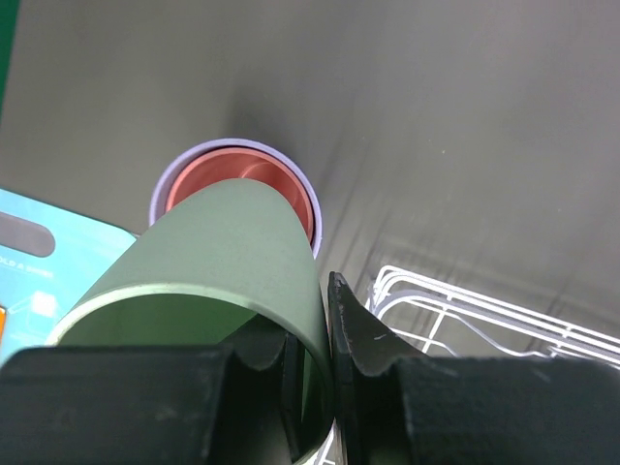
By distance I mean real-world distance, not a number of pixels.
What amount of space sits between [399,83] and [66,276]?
13.02 inches

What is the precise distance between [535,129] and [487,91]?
0.161 ft

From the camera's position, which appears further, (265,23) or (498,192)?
(498,192)

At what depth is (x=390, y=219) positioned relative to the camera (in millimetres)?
316

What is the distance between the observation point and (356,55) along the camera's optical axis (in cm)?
28.5

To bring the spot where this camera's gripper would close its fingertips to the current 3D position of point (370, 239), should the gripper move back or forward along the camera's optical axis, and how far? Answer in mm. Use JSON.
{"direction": "forward", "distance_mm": 172}

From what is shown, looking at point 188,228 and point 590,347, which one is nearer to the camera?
point 188,228

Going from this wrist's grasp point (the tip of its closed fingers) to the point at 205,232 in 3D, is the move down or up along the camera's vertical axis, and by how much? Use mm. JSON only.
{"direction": "up", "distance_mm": 19}

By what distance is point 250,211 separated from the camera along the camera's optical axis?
12.9cm

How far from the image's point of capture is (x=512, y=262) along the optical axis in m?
0.323

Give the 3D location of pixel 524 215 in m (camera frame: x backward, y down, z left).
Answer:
(-0.313, -0.015, -0.174)

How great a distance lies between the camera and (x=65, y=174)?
314mm

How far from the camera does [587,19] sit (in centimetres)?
27.6

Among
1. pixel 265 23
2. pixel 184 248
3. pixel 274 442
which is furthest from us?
pixel 265 23

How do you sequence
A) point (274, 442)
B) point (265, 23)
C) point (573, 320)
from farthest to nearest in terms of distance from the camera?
1. point (573, 320)
2. point (265, 23)
3. point (274, 442)

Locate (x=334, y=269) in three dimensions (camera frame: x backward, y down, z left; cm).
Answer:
(-32.9, 3.2, -1.7)

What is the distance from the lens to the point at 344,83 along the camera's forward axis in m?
0.291

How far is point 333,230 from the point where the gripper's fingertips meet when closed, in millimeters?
173

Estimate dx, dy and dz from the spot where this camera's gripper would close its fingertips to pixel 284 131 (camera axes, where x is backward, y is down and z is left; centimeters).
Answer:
(-15.1, -10.0, 2.5)

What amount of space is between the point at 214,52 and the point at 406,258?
0.739ft

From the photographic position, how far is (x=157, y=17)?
282mm

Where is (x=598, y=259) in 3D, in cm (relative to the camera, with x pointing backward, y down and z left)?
(-32.1, 2.2, -24.3)

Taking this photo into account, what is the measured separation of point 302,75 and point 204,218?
211 millimetres

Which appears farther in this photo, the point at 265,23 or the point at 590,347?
the point at 590,347

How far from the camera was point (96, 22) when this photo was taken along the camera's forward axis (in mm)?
284

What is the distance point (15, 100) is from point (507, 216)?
1.349 ft

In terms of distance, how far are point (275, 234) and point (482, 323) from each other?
11.06 inches
